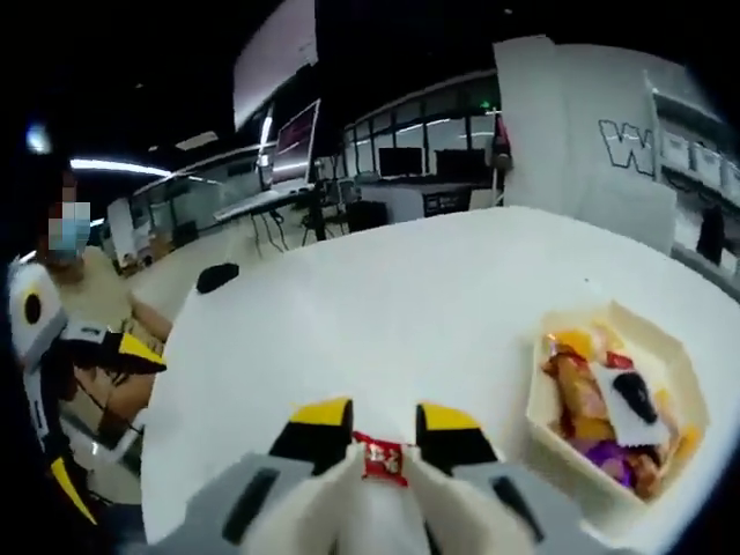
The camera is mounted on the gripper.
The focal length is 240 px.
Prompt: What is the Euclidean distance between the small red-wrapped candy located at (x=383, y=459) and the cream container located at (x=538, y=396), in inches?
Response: Looks like 4 inches.

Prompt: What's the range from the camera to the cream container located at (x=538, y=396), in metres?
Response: It's roughly 0.13 metres from the lens.

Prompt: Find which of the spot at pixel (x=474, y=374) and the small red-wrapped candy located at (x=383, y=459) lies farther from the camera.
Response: Farther: the spot at pixel (x=474, y=374)

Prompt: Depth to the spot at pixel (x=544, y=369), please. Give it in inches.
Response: I'd estimate 6 inches.

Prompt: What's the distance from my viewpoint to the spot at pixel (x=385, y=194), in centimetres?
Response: I'd estimate 232 centimetres.

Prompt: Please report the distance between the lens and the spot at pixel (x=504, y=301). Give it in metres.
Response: Approximately 0.27 metres.

